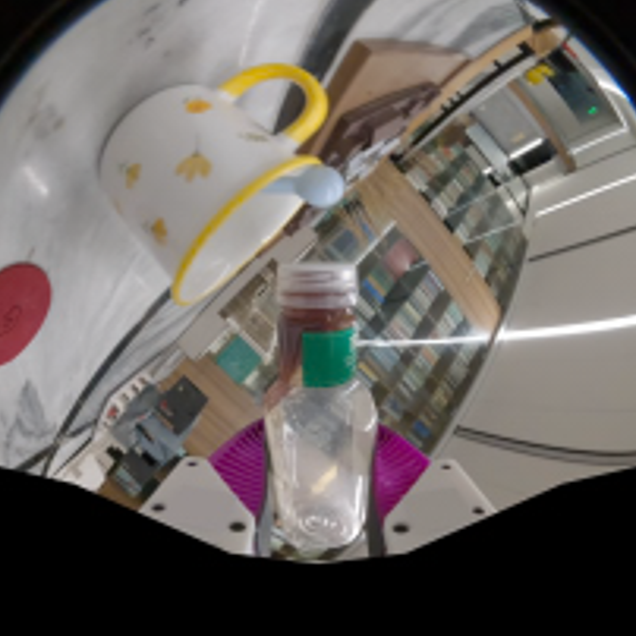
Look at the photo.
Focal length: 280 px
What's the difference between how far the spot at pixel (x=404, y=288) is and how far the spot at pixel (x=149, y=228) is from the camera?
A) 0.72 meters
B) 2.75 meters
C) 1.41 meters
B
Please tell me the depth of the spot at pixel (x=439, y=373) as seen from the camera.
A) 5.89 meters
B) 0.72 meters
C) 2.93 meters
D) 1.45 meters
C
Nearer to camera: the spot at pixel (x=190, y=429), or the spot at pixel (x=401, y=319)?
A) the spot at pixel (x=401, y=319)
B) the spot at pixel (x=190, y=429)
B
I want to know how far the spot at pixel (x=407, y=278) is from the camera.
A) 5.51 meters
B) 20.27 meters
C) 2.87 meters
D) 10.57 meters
C
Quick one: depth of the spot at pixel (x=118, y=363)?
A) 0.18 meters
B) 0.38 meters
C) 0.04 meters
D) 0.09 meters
B
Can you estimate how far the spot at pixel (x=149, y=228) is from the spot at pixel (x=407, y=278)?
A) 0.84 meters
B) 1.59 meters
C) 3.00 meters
C
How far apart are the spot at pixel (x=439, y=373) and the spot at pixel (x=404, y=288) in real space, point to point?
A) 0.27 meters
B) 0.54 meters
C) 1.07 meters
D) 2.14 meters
C
